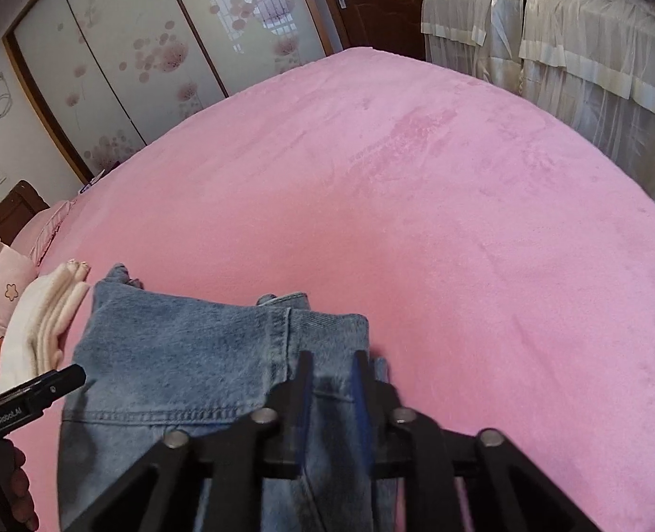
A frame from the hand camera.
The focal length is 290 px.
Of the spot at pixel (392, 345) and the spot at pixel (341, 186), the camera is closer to the spot at pixel (392, 345).
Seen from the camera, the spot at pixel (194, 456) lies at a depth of 6cm.
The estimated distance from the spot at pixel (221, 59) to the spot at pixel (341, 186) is 180cm.
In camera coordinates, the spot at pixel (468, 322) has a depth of 16cm.
